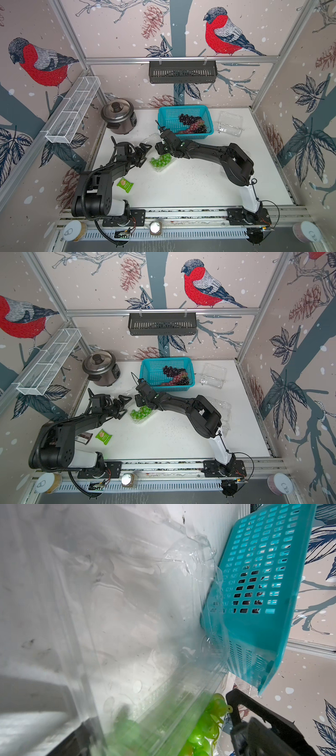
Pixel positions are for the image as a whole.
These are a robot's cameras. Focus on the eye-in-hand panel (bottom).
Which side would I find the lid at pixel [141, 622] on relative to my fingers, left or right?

left

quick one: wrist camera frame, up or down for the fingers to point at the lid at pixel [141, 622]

up

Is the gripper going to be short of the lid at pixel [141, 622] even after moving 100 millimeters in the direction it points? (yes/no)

No.

